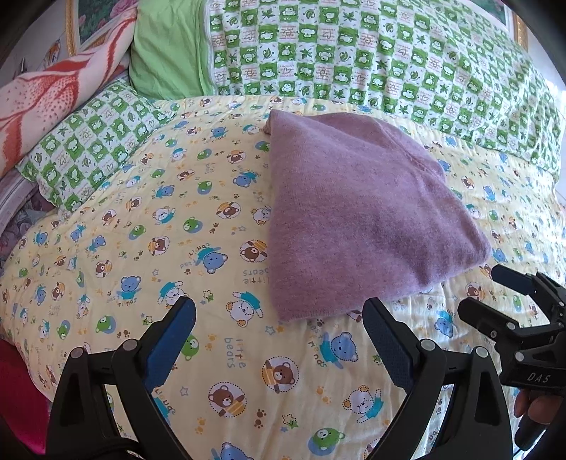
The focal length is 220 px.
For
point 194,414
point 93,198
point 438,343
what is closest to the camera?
point 194,414

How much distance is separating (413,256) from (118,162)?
52.1cm

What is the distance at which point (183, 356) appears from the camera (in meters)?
0.161

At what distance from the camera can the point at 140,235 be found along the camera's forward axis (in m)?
0.255

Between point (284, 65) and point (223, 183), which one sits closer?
point (223, 183)

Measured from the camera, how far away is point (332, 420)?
0.408ft

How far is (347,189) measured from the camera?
0.625ft

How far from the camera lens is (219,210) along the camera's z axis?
10.96 inches

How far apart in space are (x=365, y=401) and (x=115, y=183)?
1.625 ft

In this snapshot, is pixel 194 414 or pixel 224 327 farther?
pixel 224 327

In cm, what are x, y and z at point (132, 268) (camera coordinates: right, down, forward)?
(-17.7, 3.8, 22.2)

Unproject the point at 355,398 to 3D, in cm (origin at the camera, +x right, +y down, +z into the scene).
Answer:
(6.4, 13.4, 13.6)

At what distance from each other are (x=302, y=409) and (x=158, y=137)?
510 mm

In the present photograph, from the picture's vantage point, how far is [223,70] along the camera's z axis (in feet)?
1.281

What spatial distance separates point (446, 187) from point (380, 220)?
0.122 metres

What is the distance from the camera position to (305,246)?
18.2cm

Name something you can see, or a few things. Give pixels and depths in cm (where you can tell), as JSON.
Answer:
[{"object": "red-and-white blanket", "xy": [53, 92]}, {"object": "folded purple knit garment", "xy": [357, 212], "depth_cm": 17.9}, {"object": "smaller checked pillow", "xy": [92, 149]}, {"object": "yellow bear-print quilt", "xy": [142, 248], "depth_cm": 24.2}]

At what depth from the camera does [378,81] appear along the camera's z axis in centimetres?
34.7
